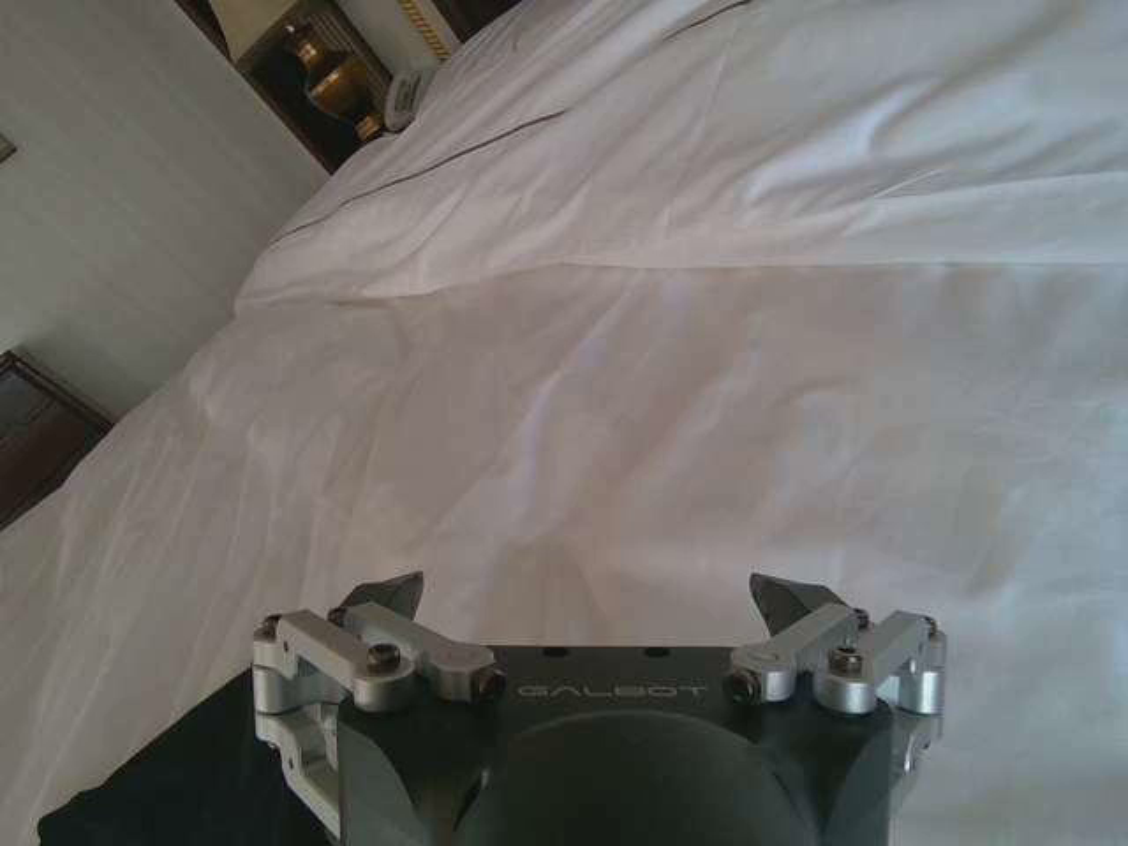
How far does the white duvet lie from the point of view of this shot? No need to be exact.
Around 0.45 metres.

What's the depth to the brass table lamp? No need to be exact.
It's about 2.23 metres away.

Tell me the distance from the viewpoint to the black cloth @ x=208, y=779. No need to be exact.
0.40 metres, roughly.

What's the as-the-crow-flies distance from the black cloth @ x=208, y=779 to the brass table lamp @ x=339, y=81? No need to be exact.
Roughly 2.33 metres.

